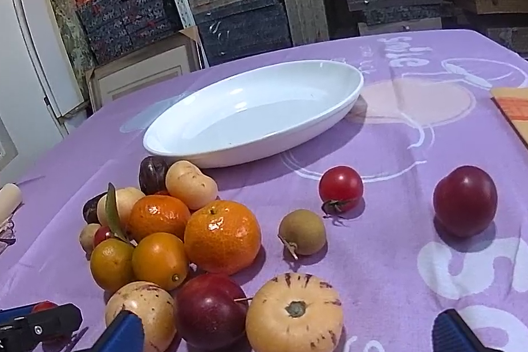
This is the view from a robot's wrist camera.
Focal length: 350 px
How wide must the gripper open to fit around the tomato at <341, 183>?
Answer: 1.2 inches.
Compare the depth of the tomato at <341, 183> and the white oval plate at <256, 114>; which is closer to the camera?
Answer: The tomato.
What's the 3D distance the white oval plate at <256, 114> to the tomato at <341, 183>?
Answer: 8.9 inches.
